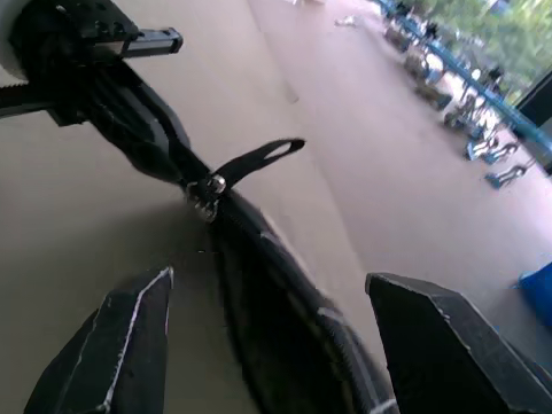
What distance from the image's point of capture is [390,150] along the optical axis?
514mm

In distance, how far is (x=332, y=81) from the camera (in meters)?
0.57

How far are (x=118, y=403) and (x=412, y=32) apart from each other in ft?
2.71

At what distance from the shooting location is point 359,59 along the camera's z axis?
0.68 metres

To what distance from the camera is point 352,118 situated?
1.709ft

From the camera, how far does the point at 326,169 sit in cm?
41.8

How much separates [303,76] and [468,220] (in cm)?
24.0

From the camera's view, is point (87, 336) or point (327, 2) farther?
point (327, 2)

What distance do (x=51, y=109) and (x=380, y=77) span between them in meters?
0.54

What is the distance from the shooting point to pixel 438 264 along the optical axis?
0.40m

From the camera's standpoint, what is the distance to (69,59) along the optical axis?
0.21m

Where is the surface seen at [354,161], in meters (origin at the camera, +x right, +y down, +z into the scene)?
(0.075, -0.044, 0.454)

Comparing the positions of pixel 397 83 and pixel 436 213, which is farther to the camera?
pixel 397 83

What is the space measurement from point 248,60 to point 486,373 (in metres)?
0.47

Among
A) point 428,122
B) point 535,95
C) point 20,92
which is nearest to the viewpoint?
point 20,92

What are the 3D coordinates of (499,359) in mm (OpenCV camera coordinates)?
(32, 22, 66)

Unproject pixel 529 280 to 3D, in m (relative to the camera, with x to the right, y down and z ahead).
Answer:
(0.244, 0.072, 0.454)

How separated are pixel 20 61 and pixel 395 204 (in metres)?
0.33

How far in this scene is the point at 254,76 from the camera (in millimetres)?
476

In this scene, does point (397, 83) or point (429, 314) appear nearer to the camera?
point (429, 314)

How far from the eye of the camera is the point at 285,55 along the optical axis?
55.1 cm

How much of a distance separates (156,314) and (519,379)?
0.193 feet

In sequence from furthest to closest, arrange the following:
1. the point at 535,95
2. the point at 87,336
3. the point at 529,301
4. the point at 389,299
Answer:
1. the point at 535,95
2. the point at 529,301
3. the point at 389,299
4. the point at 87,336
